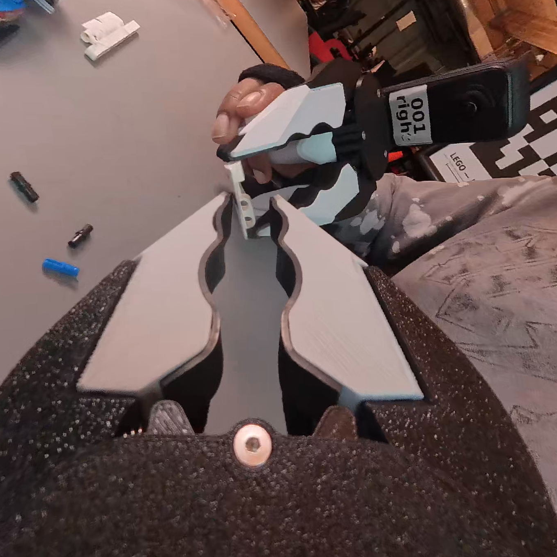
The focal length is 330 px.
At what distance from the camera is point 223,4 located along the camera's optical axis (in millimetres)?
520

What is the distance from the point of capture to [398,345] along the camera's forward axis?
3.05 inches

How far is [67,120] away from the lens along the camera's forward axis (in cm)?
18.8

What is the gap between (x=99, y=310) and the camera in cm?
7.8

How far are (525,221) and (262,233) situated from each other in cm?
28.4

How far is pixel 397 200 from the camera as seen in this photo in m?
0.45

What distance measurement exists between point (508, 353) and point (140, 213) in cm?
25.3

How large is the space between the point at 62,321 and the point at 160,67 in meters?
0.32

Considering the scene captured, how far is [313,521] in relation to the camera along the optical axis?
0.163 ft

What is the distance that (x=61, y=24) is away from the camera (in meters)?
0.21

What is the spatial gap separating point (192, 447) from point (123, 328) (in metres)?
0.03

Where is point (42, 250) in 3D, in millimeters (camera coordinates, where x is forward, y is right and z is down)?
(152, -116, -15)

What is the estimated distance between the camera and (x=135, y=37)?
282 mm

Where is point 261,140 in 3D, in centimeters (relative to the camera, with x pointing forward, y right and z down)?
(14.3, -0.8, -6.4)

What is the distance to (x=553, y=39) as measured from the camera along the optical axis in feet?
13.85

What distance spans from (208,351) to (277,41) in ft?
2.66

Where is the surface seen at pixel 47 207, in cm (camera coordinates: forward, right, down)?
(16.0, -12.2, -3.8)
